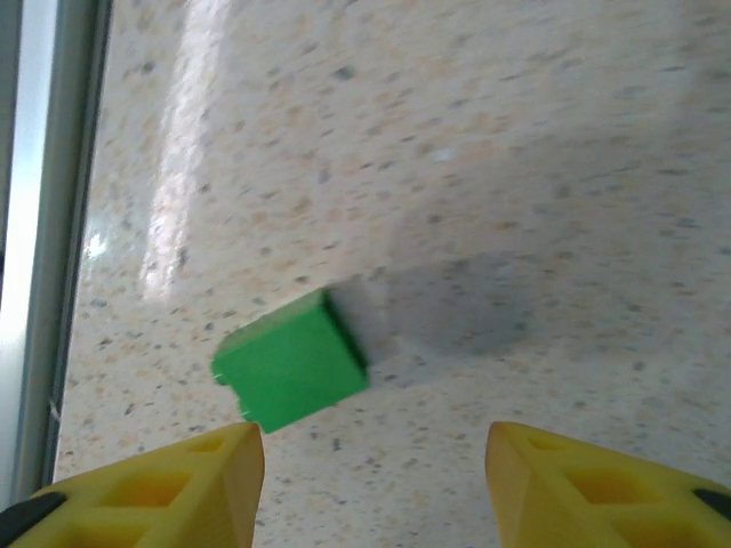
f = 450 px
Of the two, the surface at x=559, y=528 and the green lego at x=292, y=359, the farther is the green lego at x=292, y=359.
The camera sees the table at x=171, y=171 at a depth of 130 mm.
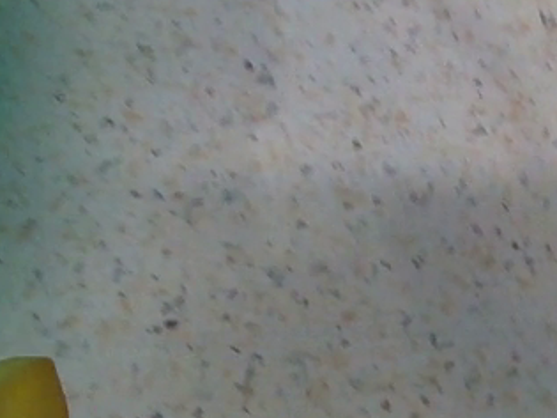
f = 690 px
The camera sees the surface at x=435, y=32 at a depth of 193 mm.
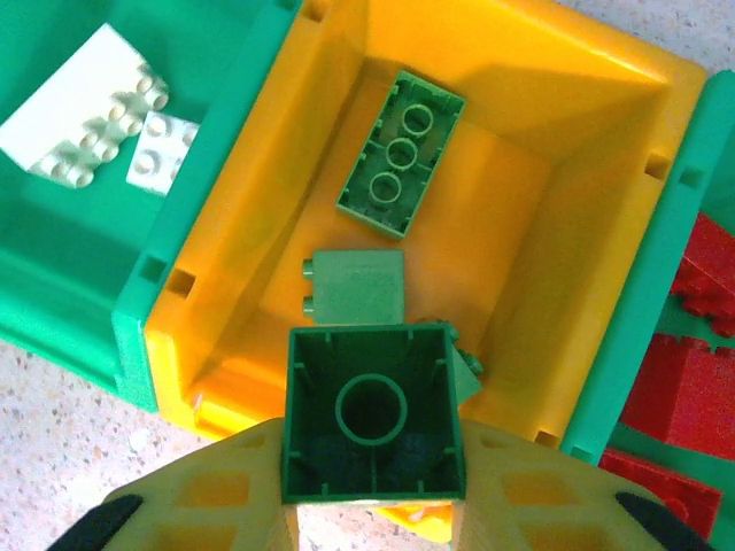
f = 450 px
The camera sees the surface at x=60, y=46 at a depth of 209 mm.
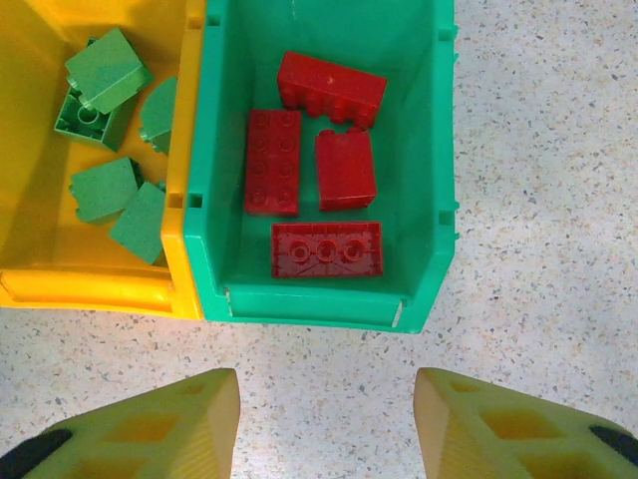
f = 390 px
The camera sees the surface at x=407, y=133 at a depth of 226 mm.
